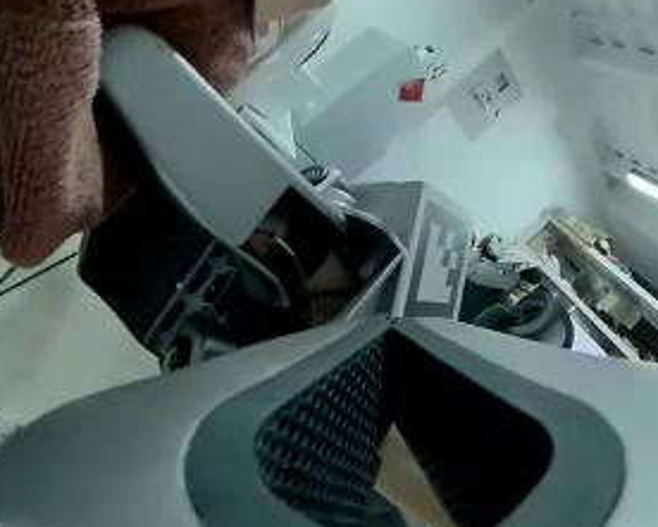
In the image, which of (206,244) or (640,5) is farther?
(640,5)

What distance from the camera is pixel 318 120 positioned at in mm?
1826

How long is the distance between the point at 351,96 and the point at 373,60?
0.24 meters

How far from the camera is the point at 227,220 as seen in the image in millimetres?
109

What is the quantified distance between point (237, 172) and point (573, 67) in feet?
10.75

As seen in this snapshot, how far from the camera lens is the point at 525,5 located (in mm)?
1881

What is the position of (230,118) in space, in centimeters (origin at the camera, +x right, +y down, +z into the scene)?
(-3.1, -4.2, 10.2)

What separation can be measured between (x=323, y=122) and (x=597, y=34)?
7.323 ft

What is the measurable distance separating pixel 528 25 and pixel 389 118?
138.9 centimetres

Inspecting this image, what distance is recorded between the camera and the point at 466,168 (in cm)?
261.6

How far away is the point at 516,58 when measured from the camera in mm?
2084

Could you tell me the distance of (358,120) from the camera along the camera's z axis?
1867 millimetres

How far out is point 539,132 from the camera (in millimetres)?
2547

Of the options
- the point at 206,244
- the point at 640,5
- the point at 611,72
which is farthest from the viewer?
the point at 611,72

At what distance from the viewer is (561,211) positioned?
3143mm

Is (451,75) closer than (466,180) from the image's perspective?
Yes

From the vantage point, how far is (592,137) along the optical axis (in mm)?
2742

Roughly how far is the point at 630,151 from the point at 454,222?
3979mm

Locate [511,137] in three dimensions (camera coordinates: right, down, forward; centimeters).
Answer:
(145.8, -95.0, 251.3)

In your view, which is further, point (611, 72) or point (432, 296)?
point (611, 72)

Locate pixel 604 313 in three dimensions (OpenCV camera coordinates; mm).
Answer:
(2366, 609, 2754)

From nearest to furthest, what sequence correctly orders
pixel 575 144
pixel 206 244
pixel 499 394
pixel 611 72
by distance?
pixel 499 394
pixel 206 244
pixel 611 72
pixel 575 144

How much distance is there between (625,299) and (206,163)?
385.4 centimetres
